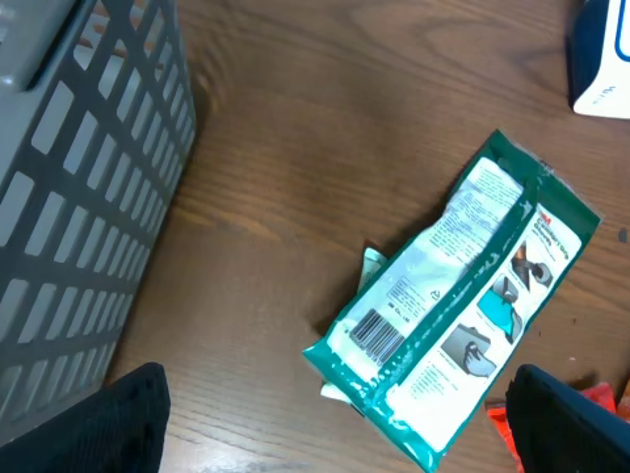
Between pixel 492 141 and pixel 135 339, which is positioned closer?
pixel 135 339

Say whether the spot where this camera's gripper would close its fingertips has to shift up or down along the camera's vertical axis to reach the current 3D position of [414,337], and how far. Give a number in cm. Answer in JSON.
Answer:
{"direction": "down", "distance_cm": 4.8}

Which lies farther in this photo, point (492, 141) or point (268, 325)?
point (492, 141)

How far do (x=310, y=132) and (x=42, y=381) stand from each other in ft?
0.973

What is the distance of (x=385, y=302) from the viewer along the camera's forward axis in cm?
34.9

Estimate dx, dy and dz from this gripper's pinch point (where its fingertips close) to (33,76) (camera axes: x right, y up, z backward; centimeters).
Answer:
(-9.5, 8.6, -4.6)

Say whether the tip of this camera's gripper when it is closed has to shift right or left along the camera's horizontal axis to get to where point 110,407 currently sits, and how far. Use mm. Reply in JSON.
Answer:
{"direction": "left", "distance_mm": 40}

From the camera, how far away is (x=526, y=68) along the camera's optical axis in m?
0.447

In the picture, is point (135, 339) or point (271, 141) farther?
point (271, 141)

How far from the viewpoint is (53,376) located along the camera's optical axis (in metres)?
0.226

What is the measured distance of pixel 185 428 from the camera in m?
0.360

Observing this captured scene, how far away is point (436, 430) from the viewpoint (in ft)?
1.093

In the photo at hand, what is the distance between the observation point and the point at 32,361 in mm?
199

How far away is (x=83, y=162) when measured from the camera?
0.188 metres

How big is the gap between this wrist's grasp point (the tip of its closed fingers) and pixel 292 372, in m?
0.292

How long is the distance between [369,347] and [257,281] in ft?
0.381

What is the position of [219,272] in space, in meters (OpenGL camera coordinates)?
(-0.085, -0.032, -0.387)

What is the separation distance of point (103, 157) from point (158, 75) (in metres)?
0.066

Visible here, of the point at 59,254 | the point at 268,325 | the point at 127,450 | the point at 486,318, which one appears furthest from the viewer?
the point at 268,325

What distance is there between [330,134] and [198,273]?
0.181 m

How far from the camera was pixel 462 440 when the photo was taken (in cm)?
36.9

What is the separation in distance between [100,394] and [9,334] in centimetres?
12.6

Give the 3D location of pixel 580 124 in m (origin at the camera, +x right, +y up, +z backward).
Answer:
(0.282, 0.119, -0.437)

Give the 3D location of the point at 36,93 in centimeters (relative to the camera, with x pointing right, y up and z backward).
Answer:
(-9.1, 4.6, -14.2)

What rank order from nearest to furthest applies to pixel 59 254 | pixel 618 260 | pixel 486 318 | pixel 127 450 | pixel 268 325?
1. pixel 127 450
2. pixel 59 254
3. pixel 486 318
4. pixel 268 325
5. pixel 618 260

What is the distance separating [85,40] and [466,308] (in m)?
0.314

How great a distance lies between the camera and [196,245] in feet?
1.280
